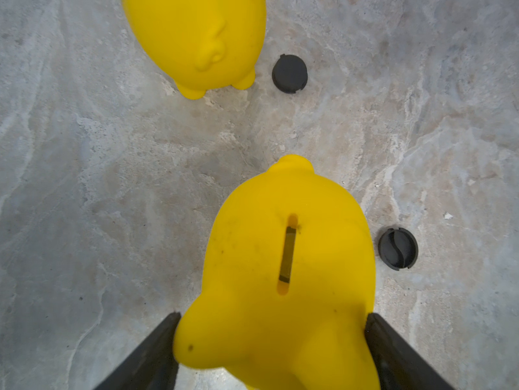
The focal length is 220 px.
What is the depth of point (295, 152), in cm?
20.8
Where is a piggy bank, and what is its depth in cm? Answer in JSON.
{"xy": [201, 38], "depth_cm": 13.1}
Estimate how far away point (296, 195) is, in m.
0.097
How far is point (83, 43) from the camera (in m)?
0.204
